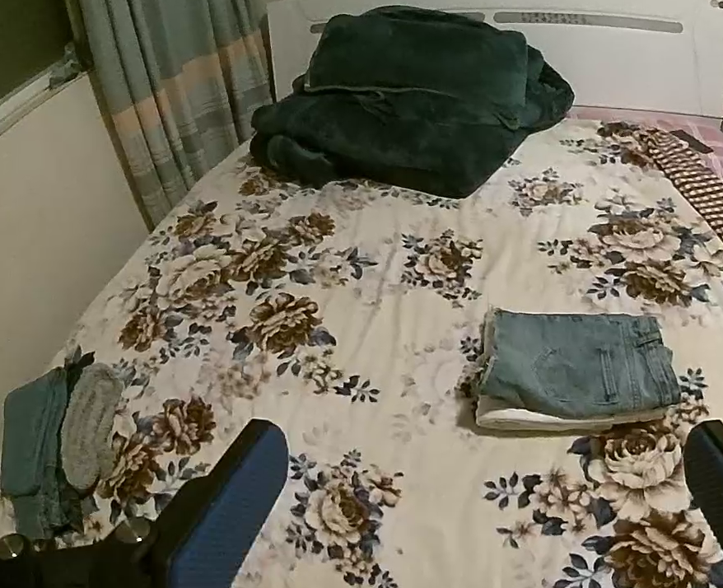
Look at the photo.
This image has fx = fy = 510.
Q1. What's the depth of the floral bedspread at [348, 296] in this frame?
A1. Estimated at 46.8 in.

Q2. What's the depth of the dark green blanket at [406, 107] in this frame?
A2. Estimated at 59.3 in.

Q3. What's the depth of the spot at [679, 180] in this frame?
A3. Estimated at 50.7 in.

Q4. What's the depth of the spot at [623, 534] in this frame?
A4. Estimated at 25.5 in.

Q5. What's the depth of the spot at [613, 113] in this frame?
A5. Estimated at 66.8 in.

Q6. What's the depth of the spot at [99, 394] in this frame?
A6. Estimated at 40.4 in.

